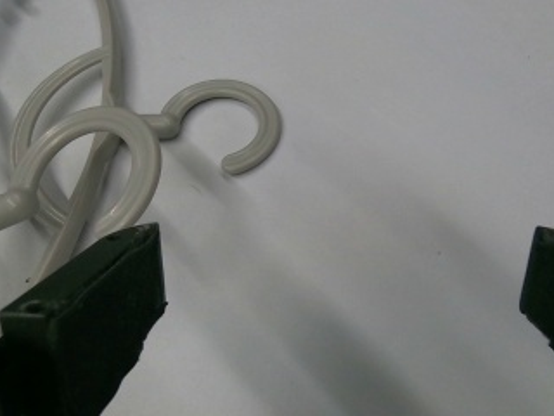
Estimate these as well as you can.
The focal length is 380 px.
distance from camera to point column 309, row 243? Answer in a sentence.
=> Its depth is about 173 millimetres.
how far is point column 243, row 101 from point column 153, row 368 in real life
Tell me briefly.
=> Just about 141 millimetres.
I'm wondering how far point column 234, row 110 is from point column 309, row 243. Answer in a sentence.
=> It's about 89 millimetres.
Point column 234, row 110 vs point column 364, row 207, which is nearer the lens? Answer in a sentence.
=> The nearer one is point column 364, row 207.
